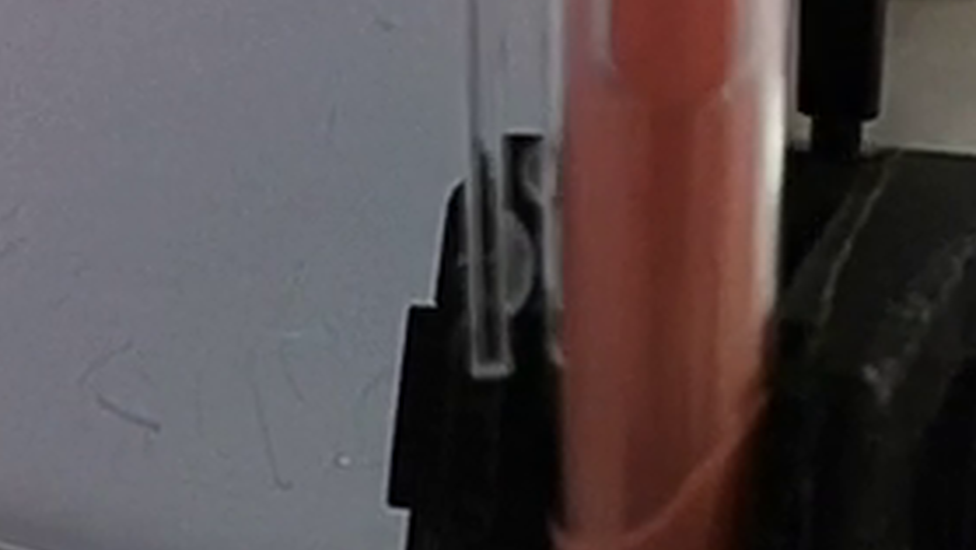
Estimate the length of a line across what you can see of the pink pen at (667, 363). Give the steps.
True span ≈ 1.0 cm
Edge pixels: (563, 362), (762, 365)
Span in pixels = √((762 − 563)² + (365 − 362)²) = 199 px
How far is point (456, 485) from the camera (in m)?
0.069
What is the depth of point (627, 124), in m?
0.056
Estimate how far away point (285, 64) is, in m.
0.637
